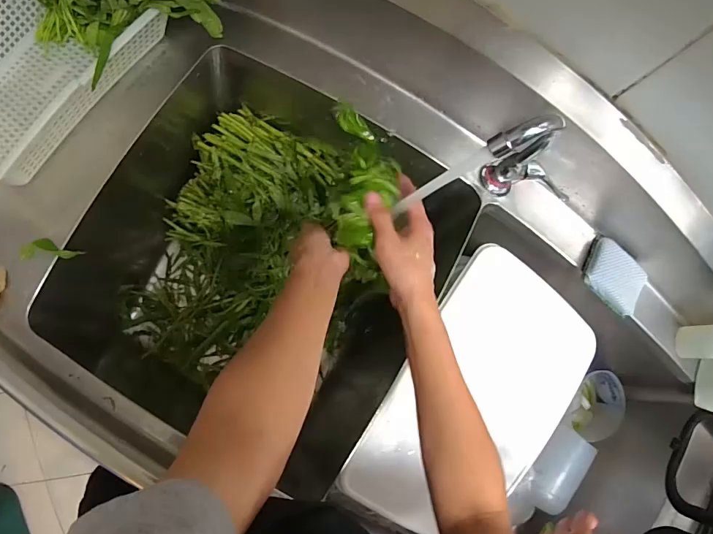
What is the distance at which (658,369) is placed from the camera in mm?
783

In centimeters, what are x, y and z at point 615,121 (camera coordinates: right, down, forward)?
(30.3, -17.3, 43.7)

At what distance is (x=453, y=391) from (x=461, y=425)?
0.102 feet

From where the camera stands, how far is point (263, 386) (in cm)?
29.8

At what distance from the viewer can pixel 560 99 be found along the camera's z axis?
1.459ft

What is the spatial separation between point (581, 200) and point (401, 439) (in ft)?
1.308

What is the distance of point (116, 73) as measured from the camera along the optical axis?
461 millimetres

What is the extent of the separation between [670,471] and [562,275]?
1.271 feet

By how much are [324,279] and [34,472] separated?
4.274ft

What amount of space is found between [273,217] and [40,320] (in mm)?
538

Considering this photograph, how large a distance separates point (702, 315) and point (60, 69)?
40.20 inches

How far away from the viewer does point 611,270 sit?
0.555m

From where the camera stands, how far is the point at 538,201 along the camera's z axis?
0.604 m

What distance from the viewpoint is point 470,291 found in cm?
54.8

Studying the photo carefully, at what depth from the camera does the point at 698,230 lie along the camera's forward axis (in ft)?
1.505

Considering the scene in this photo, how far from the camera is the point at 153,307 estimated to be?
0.779 m

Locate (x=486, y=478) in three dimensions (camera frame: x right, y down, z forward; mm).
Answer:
(118, 176, 343)

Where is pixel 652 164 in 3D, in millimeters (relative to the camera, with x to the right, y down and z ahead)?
(360, -131, 445)
